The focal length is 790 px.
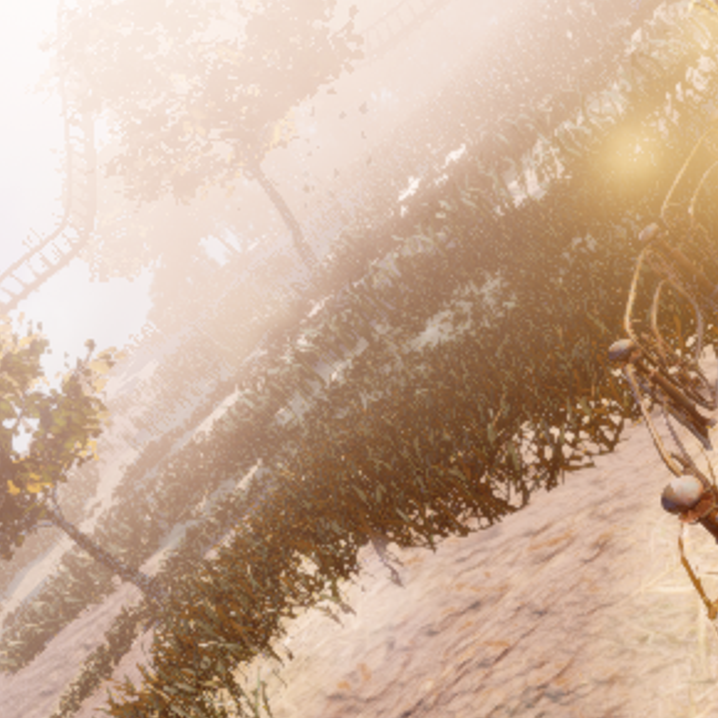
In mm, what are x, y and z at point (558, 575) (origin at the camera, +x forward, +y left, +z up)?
(3970, -990, -1102)

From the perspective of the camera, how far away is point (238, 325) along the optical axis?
39.8 m

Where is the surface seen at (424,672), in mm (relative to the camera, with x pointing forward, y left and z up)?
(4003, -335, -1639)

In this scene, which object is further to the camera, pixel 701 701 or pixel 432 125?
pixel 432 125

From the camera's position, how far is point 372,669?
451 cm

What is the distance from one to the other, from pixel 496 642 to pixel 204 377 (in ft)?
114

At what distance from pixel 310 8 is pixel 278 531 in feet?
93.5

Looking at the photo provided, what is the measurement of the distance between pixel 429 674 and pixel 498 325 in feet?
24.1

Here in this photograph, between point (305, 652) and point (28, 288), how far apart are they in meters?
41.6

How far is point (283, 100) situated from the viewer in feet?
104

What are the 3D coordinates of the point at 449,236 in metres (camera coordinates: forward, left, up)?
(19.93, -2.11, 2.86)

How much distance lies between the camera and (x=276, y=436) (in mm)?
17069

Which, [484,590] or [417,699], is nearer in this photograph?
[417,699]

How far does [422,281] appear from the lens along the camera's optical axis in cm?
1688

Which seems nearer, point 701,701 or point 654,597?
point 701,701

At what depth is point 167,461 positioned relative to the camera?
2847cm

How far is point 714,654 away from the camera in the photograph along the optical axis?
2.79 metres

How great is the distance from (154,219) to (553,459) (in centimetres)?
6442

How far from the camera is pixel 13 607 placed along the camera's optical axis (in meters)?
28.8

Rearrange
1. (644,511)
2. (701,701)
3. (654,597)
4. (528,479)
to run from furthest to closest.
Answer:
(528,479)
(644,511)
(654,597)
(701,701)

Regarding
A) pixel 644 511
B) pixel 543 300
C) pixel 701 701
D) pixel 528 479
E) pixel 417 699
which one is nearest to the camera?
pixel 701 701

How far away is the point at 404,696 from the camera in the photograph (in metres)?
3.90

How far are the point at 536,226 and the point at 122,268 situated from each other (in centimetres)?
6895
